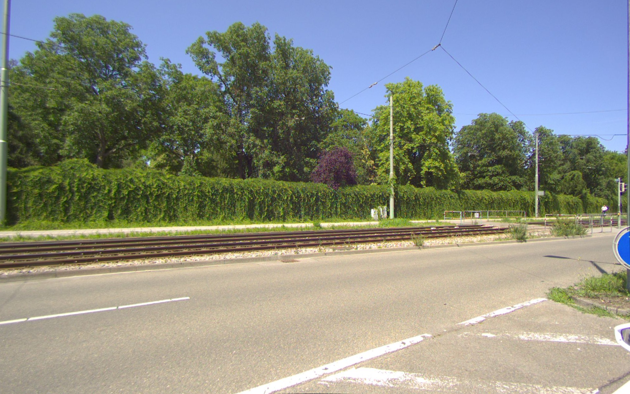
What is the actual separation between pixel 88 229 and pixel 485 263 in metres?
16.0

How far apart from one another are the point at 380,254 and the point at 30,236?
12.8m

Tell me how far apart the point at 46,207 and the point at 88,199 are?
1.75m

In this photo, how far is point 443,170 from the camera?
32.7 metres

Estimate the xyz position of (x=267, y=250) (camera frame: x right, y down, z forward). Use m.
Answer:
(-1.50, 1.47, 9.69)

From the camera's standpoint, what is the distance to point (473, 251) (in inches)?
407

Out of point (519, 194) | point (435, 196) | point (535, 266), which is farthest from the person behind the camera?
point (519, 194)

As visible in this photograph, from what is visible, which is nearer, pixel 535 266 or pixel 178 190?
pixel 535 266

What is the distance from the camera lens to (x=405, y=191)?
97.3 feet

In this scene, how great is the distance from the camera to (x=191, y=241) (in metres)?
12.6

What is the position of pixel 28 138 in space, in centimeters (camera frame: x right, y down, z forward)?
(-3279, -660, 3659)

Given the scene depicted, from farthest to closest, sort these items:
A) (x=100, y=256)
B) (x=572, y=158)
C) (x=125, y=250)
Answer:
(x=572, y=158), (x=125, y=250), (x=100, y=256)

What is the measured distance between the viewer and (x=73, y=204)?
54.5 ft

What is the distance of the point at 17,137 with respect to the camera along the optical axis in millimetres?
31834

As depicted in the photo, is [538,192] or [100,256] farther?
[538,192]

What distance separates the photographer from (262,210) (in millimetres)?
22262

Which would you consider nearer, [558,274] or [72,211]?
[558,274]

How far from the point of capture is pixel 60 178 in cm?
1635

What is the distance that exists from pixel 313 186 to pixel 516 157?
34384 mm

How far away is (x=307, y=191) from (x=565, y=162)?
58.0m

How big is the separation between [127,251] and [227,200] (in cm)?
1095

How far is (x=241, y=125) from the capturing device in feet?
87.8

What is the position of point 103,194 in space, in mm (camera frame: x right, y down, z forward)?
(-11455, -243, 17279)
